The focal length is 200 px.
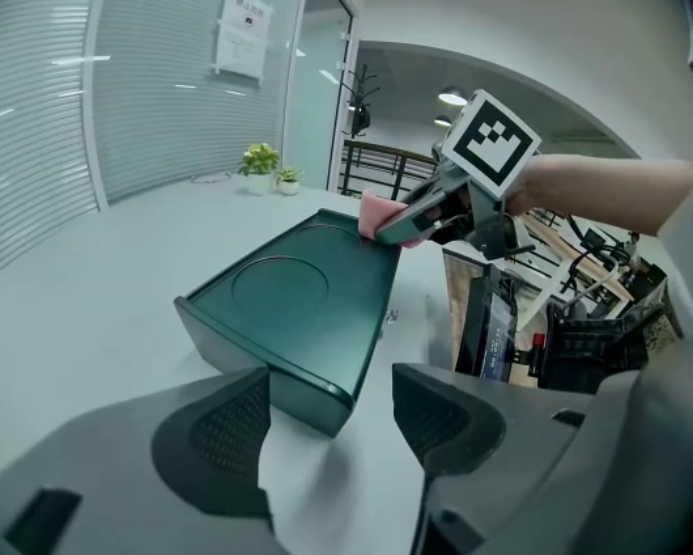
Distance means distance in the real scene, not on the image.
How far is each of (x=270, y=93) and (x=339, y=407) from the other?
1390 mm

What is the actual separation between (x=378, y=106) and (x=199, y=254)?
12.180 ft

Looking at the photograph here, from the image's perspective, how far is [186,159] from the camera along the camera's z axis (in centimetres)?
59.6

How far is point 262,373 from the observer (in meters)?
0.076

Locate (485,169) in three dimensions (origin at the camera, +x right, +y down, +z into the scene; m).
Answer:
(0.112, -0.084, 0.129)

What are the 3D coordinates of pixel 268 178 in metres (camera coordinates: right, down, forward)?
(-0.227, -0.294, 0.520)

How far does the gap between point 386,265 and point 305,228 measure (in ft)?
0.368

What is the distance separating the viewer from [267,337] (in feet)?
0.355

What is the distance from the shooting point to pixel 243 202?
472mm

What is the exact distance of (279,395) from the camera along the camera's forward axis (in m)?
0.107

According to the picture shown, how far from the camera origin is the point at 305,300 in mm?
140

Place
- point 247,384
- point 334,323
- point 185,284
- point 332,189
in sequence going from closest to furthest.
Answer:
point 247,384, point 334,323, point 185,284, point 332,189

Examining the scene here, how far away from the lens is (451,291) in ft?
5.245

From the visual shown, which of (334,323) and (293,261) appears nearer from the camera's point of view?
(334,323)

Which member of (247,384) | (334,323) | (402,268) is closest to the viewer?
(247,384)

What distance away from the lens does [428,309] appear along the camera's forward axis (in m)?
0.260

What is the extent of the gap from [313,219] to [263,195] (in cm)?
38.0

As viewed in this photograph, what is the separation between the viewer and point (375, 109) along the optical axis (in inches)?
104.43

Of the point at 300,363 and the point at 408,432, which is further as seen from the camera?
the point at 300,363

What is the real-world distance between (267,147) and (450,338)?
2.095ft

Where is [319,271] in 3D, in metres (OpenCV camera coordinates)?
(-0.024, -0.005, 0.172)

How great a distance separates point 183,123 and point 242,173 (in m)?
0.449

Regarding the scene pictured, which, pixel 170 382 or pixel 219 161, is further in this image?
pixel 219 161
